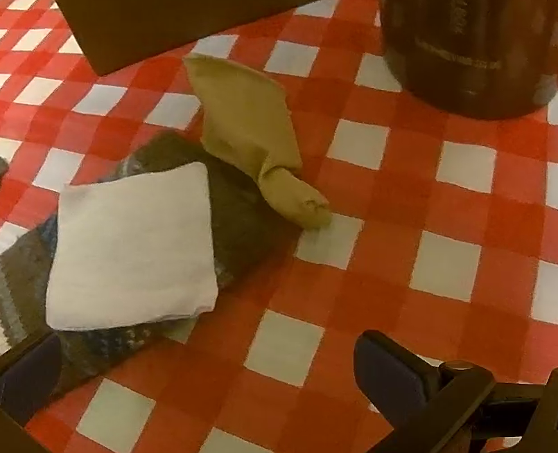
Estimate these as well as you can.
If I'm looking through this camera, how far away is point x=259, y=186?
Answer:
I'd say 22.0 centimetres.
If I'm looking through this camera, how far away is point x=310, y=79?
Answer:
I'd say 28.6 centimetres.
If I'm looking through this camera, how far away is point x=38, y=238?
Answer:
I'd say 23.3 centimetres.
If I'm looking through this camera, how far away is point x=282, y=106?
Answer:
I'd say 25.5 centimetres.
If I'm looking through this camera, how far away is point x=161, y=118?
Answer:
I'd say 28.8 centimetres.
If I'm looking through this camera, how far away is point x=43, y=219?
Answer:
I'd say 24.3 centimetres.
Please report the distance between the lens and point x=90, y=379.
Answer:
About 21.0 centimetres.
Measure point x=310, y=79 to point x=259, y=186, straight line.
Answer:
It comes to 9.7 centimetres.
